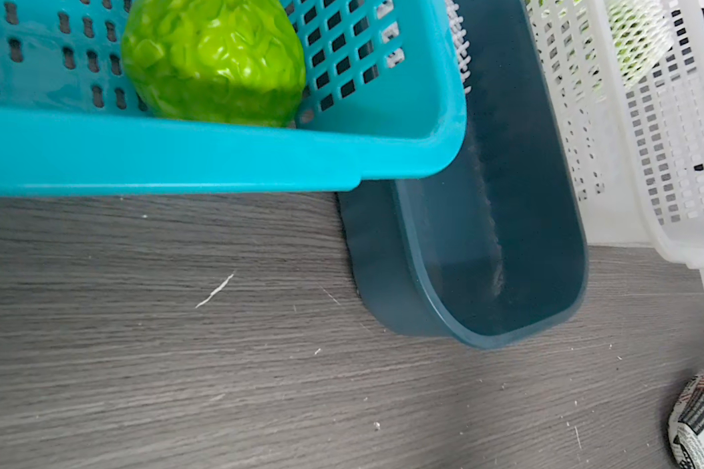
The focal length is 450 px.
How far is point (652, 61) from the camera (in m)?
0.427
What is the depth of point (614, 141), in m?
0.288
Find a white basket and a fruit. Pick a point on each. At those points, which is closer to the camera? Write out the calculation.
White basket: pixel (638, 208), depth ≈ 27.6 cm
Fruit: pixel (211, 49), depth ≈ 16.3 cm
Compare the depths: 16.3 < 27.6
Closer to the camera: fruit
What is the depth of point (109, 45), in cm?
20.2
